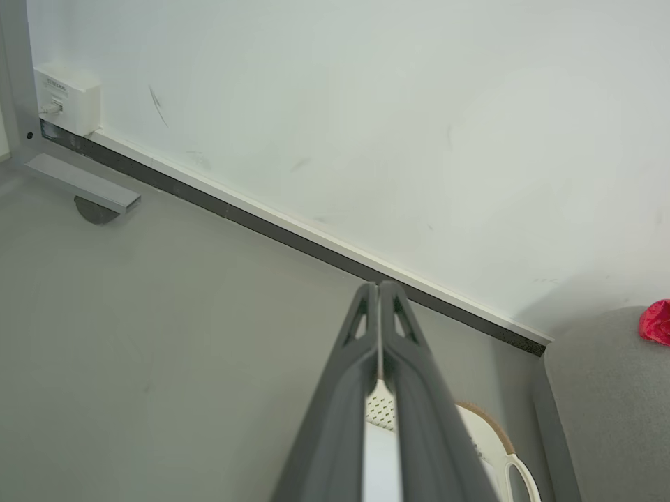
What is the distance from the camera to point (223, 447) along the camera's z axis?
0.453 m

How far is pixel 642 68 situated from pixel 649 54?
0.020 m

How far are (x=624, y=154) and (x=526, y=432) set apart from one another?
22.36 inches

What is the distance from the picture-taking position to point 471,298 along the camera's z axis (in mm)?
773

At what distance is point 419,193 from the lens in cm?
63.9

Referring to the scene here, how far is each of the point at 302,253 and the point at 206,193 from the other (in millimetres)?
231

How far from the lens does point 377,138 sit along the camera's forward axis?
59.4 cm

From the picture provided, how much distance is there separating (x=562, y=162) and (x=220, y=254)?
2.124 ft

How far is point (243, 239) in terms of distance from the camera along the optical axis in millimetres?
737

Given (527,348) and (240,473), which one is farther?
(527,348)

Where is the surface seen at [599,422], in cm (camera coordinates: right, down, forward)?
(43.1, 28.0, 48.9)

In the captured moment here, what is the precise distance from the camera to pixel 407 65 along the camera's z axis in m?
0.517

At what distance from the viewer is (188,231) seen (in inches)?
27.45

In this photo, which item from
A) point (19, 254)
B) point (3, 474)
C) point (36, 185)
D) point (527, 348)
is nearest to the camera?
point (3, 474)

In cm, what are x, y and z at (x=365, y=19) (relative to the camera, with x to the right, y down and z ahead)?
(4.4, -33.3, 49.3)

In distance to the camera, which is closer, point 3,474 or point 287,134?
point 3,474

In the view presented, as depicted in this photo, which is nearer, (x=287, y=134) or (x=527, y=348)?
(x=287, y=134)

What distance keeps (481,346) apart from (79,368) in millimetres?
766

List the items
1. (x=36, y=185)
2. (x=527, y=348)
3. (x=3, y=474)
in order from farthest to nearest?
(x=527, y=348) → (x=36, y=185) → (x=3, y=474)

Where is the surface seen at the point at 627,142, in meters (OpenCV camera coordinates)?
(0.477, -0.180, 0.504)

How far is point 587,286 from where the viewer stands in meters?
0.687

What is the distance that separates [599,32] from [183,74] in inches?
25.08

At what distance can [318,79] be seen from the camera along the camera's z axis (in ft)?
1.828
